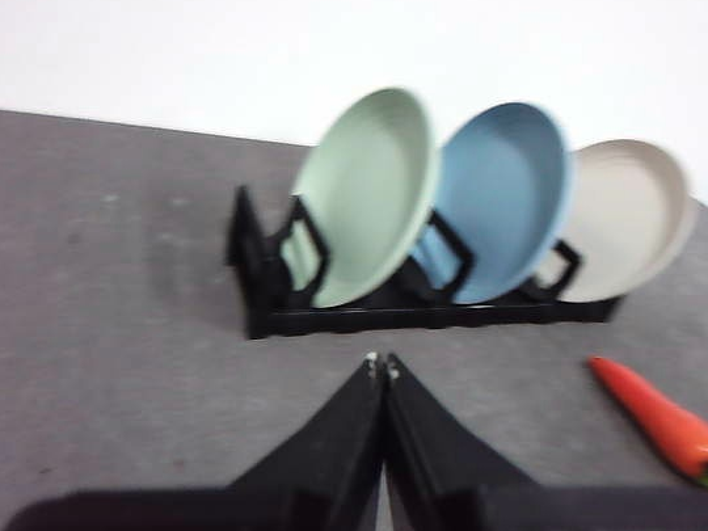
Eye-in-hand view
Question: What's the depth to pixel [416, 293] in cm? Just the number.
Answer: 57.8

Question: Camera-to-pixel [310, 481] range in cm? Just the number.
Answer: 8.1

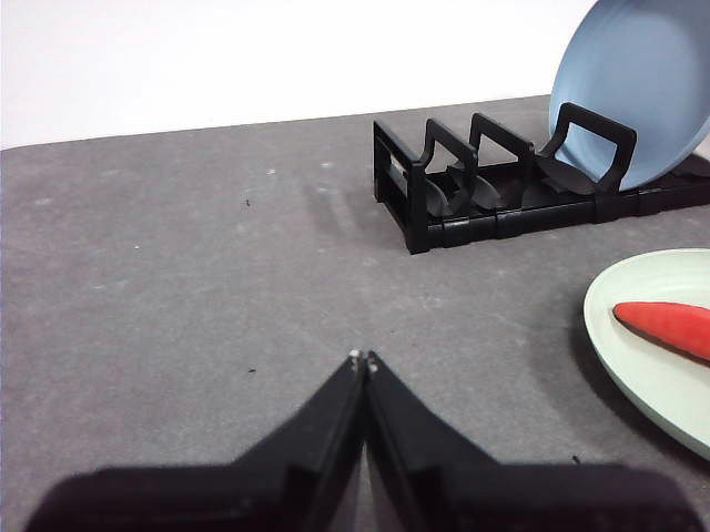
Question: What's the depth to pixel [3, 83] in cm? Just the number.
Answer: 64.5

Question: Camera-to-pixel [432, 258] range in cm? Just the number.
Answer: 41.2

